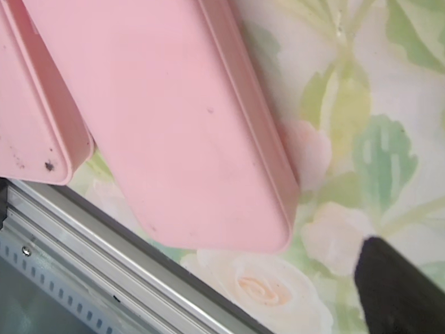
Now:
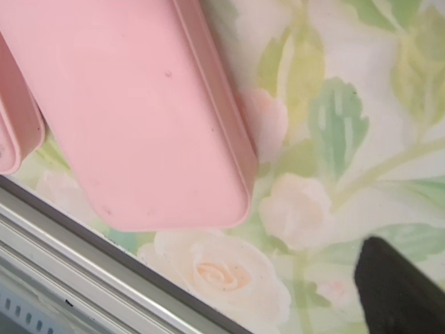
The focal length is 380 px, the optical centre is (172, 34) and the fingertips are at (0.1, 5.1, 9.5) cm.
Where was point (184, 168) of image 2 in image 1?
[225, 196]
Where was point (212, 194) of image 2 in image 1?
[253, 223]
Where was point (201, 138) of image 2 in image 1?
[242, 170]
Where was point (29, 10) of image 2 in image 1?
[79, 44]
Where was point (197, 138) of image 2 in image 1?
[238, 171]
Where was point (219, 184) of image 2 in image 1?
[260, 213]
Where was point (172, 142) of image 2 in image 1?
[213, 171]
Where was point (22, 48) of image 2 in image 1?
[73, 76]
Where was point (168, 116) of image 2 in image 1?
[210, 148]
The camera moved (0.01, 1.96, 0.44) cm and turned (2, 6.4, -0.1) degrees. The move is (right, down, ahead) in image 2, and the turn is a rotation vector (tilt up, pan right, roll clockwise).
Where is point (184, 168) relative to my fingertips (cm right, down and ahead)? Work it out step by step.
In image 1: (225, 196)
Lens distortion: small
Corrected for the turn = (225, 196) rotated by (-2, -6.4, 0.1) degrees = (182, 210)
Parallax in y = 210 − 168 = 42 px
Pixels from centre = 210 − 34 = 176 px
Depth = (focal length × move down − pixels from centre × move ahead) / parallax = (380 × 1.96 − 176 × 0.44) / 42 = (744.8 − 77.44) / 42 = 667.36 / 42 = 15.9 cm
Right of the camera ≈ 0.5 cm
Down from the camera ≈ 5.2 cm
Offset = (right, down, depth) − fingertips = (0.5, 5.2, 15.9) − (0.1, 5.1, 9.5) = (0.4, 0.1, 6.4) cm
Would the fingertips close on that exact spot? no
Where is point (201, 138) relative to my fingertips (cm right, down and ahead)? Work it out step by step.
In image 1: (242, 170)
Lens distortion: small
Corrected for the turn = (242, 170) rotated by (-2, -6.4, 0.1) degrees = (199, 183)
Parallax in y = 183 − 138 = 45 px
Pixels from centre = 183 − 34 = 149 px
Depth = (focal length × move down − pixels from centre × move ahead) / parallax = (380 × 1.96 − 149 × 0.44) / 45 = (744.8 − 65.56) / 45 = 679.24 / 45 = 15.1 cm
Right of the camera ≈ 1.2 cm
Down from the camera ≈ 3.8 cm
Offset = (right, down, depth) − fingertips = (1.2, 3.8, 15.1) − (0.1, 5.1, 9.5) = (1.1, -1.3, 5.6) cm
Would the fingertips close on that exact spot? no
